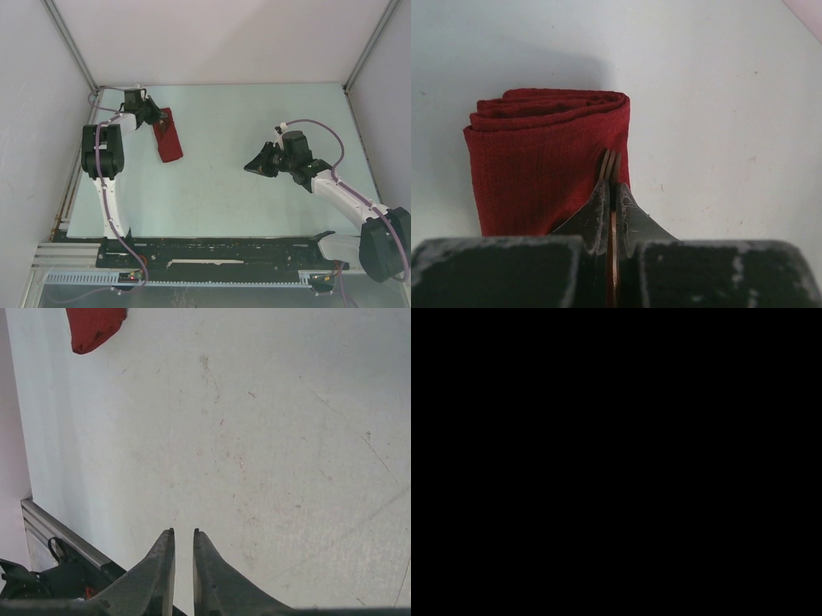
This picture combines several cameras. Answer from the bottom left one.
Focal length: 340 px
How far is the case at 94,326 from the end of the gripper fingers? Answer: Distance from the claw tips to the case at 94,326 is estimated at 0.303 metres.
